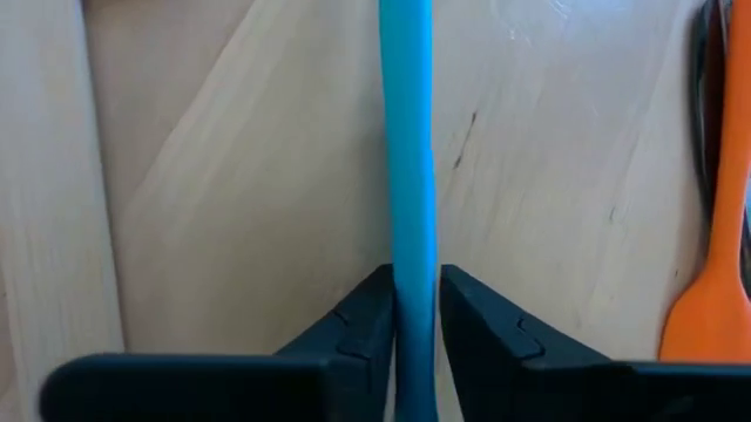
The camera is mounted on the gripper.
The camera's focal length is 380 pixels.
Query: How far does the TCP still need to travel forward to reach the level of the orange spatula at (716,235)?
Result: 21 millimetres
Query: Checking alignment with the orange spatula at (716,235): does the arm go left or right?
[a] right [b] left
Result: a
